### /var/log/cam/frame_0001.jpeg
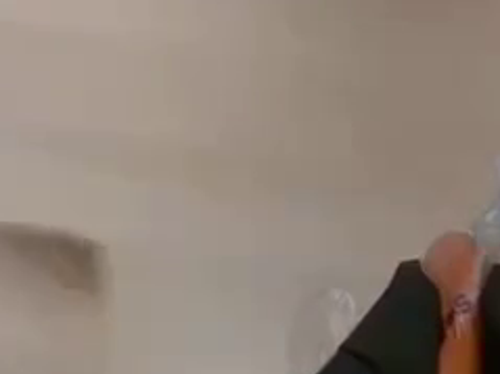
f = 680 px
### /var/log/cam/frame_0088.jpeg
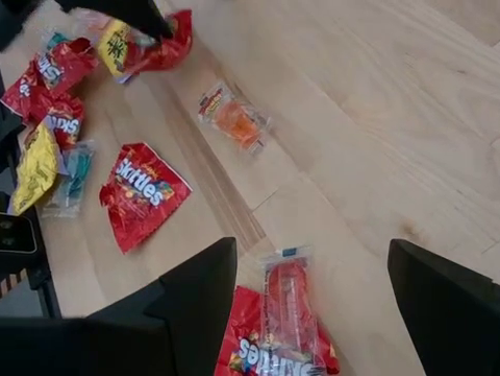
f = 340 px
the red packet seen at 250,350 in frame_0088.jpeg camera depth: 20.1 centimeters
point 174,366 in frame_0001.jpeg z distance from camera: 17.2 centimeters
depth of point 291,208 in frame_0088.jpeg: 22.6 centimeters
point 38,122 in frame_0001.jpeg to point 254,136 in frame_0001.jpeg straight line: 4.5 centimeters
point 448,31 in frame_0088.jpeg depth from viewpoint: 21.2 centimeters
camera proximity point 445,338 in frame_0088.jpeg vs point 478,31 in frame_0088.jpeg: Point 445,338 in frame_0088.jpeg
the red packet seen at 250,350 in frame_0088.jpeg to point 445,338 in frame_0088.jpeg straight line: 15.0 centimeters
